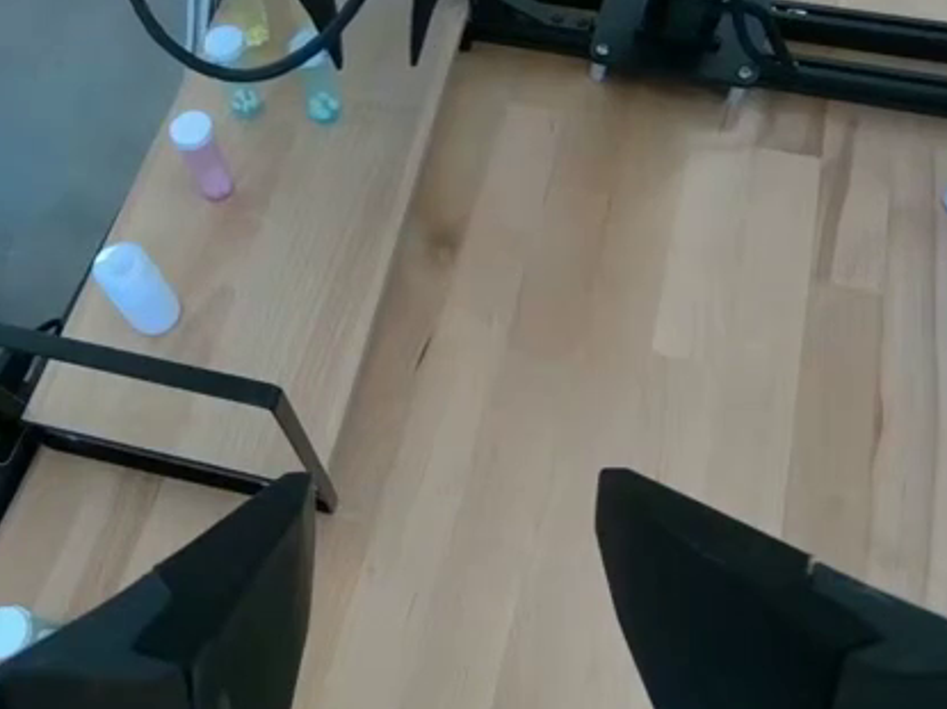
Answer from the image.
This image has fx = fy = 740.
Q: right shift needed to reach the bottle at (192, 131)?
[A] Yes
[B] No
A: B
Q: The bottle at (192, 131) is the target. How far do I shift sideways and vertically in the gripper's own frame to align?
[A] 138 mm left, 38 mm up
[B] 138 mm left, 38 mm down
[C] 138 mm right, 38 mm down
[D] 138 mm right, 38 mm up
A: A
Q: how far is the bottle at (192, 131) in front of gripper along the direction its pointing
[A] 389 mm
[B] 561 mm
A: A
